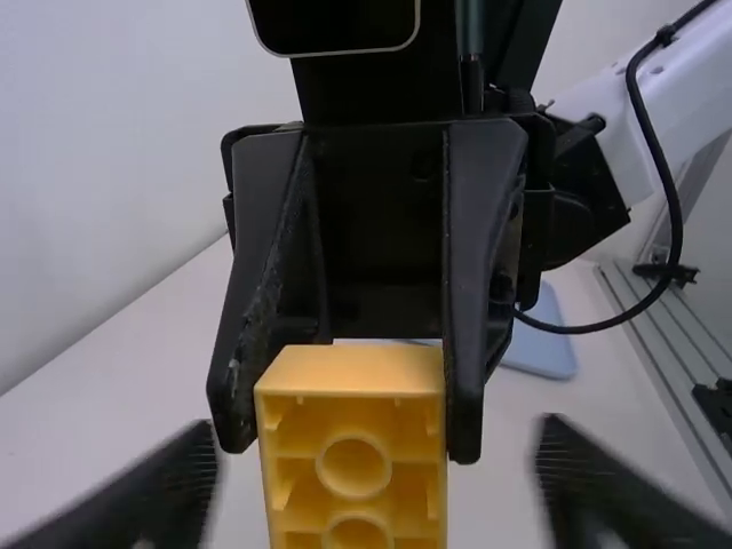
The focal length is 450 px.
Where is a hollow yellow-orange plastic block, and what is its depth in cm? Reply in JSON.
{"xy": [343, 372], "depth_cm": 7.8}
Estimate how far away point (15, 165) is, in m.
0.39
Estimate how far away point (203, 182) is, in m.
0.69
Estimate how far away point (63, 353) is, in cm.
45.7
